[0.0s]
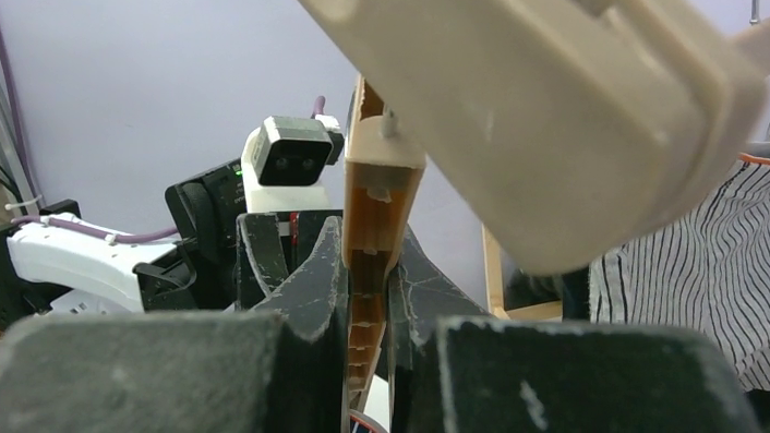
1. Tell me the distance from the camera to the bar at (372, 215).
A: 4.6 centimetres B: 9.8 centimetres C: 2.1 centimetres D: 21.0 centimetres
B: 9.8 centimetres
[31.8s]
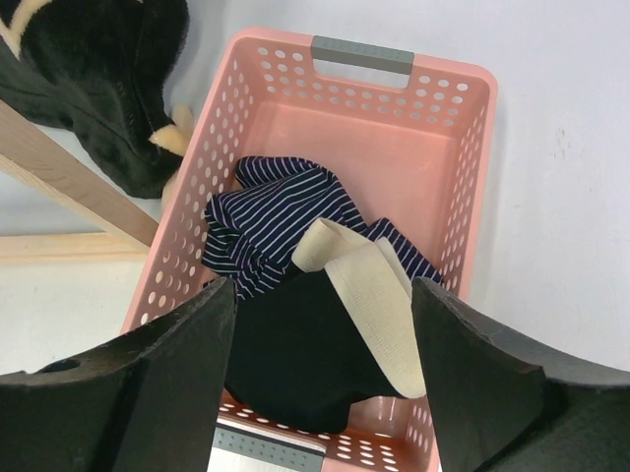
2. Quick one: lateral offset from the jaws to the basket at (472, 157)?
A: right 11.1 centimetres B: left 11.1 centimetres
A: right 11.1 centimetres
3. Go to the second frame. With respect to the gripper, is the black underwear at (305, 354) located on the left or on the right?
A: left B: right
A: left
